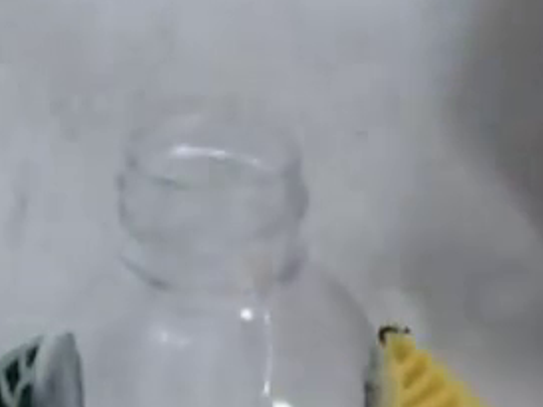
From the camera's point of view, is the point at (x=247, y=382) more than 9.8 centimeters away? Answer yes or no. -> yes
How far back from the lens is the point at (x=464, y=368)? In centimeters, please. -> Maybe 19.1 centimeters.
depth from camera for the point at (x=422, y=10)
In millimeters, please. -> Around 180 millimeters.
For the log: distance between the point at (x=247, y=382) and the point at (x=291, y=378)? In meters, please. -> It's about 0.006 meters.
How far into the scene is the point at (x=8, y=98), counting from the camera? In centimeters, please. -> 16.8 centimeters, roughly.
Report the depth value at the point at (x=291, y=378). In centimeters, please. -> It's about 12.8 centimeters away.
